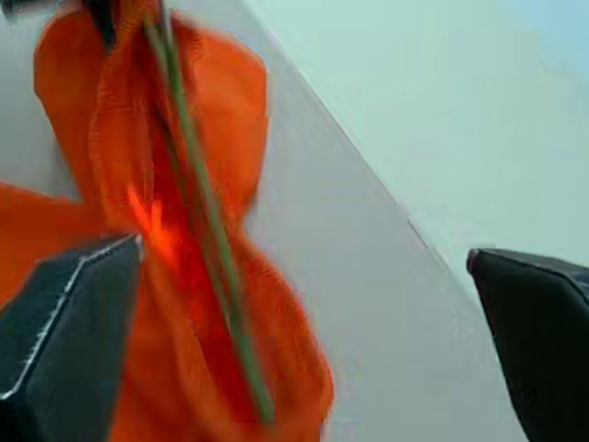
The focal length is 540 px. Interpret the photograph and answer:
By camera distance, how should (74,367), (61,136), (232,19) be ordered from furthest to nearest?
(232,19) → (61,136) → (74,367)

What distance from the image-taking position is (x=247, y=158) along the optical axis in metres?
0.368

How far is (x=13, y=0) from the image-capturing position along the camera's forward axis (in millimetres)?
263

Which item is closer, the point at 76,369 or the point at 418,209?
the point at 76,369

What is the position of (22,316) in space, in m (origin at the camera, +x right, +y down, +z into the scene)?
(-0.033, 0.012, 0.064)

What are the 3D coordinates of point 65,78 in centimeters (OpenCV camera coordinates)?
(-13.1, -8.1, 30.2)

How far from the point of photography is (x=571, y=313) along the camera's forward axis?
7.4cm

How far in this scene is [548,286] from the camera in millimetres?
79

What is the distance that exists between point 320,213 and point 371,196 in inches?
1.70

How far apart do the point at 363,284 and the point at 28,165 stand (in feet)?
0.765

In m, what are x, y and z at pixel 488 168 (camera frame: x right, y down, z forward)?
(0.156, -0.043, 0.444)

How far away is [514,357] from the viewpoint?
9.0 centimetres

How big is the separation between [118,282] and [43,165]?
0.955 ft

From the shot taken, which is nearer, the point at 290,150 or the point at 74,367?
the point at 74,367

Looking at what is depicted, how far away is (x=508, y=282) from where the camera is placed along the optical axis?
0.091 metres

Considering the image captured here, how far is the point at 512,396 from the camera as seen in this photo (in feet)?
0.302

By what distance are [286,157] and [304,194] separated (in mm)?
34

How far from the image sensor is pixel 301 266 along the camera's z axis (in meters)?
0.366

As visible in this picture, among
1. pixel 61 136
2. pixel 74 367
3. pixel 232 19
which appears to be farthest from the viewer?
pixel 232 19

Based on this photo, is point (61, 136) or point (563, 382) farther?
point (61, 136)

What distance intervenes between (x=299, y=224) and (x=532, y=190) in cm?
19.8

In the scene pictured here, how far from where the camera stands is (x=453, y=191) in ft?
1.393

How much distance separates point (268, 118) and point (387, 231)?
0.122m
